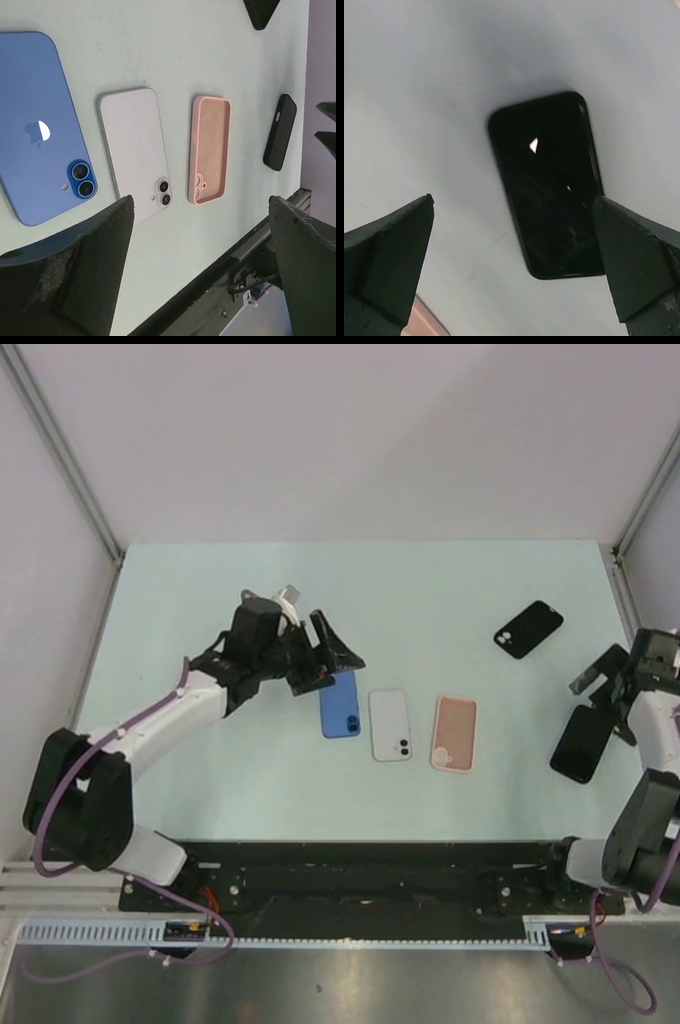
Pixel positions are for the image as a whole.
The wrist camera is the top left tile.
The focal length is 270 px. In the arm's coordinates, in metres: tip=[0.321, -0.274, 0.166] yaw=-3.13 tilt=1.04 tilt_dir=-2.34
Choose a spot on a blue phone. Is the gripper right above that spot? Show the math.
Blue phone: at (26, 133)
Spot straight below the gripper: (75, 168)
Gap right in the image: about -0.034 m
Gap up in the image: about 0.033 m
Image right, in the arm's axes = (cos(yaw), sin(yaw)) = (cos(-3.13), sin(-3.13)) = (-1.000, -0.012)
Image up, in the arm's axes = (-sin(yaw), cos(yaw)) = (0.012, -1.000)
Move = gap right * image right + gap up * image up = -0.034 * (-1.000, -0.012) + 0.033 * (0.012, -1.000) = (0.034, -0.033) m
New position = tip + move = (0.321, -0.274) + (0.034, -0.033) = (0.355, -0.307) m
Length of the move = sqrt(0.034^2 + (-0.033)^2) = 0.047 m
Lined up (within 0.02 m)? 0.047 >= 0.02, so no
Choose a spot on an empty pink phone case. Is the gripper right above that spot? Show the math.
Empty pink phone case: at (210, 150)
Spot straight below the gripper: (75, 168)
Gap right in the image: about 0.199 m
Gap up in the image: about -0.009 m, ignoring height (the point only appears above the landing spot because of the viewpoint)
Image right, in the arm's axes = (cos(yaw), sin(yaw)) = (cos(-3.13), sin(-3.13)) = (-1.000, -0.012)
Image up, in the arm's axes = (-sin(yaw), cos(yaw)) = (0.012, -1.000)
Move = gap right * image right + gap up * image up = 0.199 * (-1.000, -0.012) + (-0.009) * (0.012, -1.000) = (-0.199, 0.007) m
New position = tip + move = (0.321, -0.274) + (-0.199, 0.007) = (0.122, -0.267) m
Length of the move = sqrt((-0.199)^2 + 0.007^2) = 0.199 m
Lined up (within 0.02 m)? 0.199 >= 0.02, so no
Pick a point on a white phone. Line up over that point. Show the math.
White phone: at (134, 150)
Spot straight below the gripper: (75, 168)
Gap right in the image: about 0.067 m
Gap up in the image: about 0.007 m
Image right, in the arm's axes = (cos(yaw), sin(yaw)) = (cos(-3.13), sin(-3.13)) = (-1.000, -0.012)
Image up, in the arm's axes = (-sin(yaw), cos(yaw)) = (0.012, -1.000)
Move = gap right * image right + gap up * image up = 0.067 * (-1.000, -0.012) + 0.007 * (0.012, -1.000) = (-0.067, -0.008) m
New position = tip + move = (0.321, -0.274) + (-0.067, -0.008) = (0.254, -0.282) m
Length of the move = sqrt((-0.067)^2 + (-0.008)^2) = 0.067 m
Already lined up (within 0.02 m)? 0.067 >= 0.02, so no
